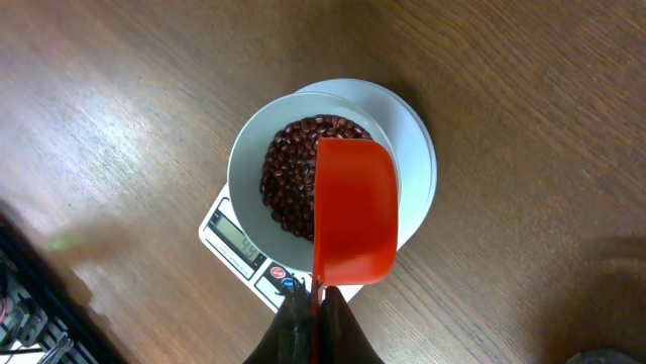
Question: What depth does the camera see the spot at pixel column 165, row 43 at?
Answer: Looks like 33.3 cm.

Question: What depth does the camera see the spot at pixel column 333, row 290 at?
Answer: Looks like 8.7 cm.

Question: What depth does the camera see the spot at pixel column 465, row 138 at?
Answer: Looks like 26.3 cm.

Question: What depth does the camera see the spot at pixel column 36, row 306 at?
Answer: Looks like 39.4 cm.

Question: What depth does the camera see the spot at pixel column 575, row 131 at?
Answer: Looks like 24.1 cm.

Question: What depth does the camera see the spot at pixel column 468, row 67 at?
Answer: Looks like 25.6 cm.

